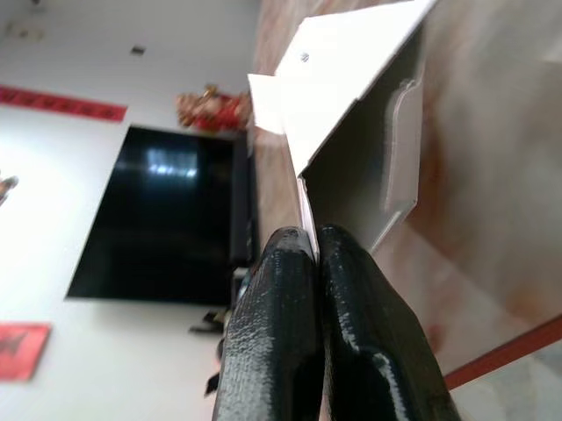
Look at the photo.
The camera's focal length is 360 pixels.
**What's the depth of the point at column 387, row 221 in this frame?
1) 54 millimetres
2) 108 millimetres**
2

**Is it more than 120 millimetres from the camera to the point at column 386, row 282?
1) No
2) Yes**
1

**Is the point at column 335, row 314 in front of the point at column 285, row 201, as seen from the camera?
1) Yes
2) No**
1

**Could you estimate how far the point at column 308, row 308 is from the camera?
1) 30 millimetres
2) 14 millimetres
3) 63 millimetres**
3

